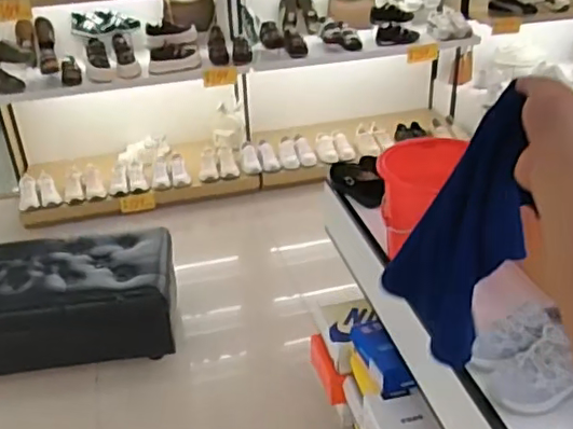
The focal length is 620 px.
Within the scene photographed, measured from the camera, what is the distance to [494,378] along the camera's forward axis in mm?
1154

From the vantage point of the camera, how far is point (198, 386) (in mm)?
2211

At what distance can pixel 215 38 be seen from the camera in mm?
2868

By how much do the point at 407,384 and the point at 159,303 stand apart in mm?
899

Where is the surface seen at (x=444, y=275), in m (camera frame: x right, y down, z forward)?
(0.159, 0.062, 0.632)

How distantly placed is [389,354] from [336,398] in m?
0.36

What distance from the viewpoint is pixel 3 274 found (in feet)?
6.93

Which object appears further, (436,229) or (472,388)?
(472,388)

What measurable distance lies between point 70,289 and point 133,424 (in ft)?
1.62

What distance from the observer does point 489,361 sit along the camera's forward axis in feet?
3.85

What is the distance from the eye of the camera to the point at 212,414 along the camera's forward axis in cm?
214.0

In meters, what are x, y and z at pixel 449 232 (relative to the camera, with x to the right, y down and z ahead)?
(0.153, 0.017, 0.588)

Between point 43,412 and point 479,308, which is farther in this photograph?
point 43,412

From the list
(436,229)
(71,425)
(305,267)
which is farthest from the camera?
(305,267)

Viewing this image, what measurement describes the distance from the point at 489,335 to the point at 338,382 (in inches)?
29.00

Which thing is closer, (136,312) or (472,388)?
(472,388)

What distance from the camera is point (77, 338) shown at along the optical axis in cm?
200.5

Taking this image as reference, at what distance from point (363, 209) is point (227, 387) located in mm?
906

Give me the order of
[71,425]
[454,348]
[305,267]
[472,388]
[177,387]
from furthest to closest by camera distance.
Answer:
[305,267] → [177,387] → [71,425] → [472,388] → [454,348]

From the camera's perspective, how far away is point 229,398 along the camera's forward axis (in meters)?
2.19

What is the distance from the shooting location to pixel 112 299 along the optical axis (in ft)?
6.52

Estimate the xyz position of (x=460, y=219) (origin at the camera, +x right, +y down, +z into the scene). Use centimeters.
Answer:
(15.8, 0.4, 57.2)

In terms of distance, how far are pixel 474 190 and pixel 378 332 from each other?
1.15 metres
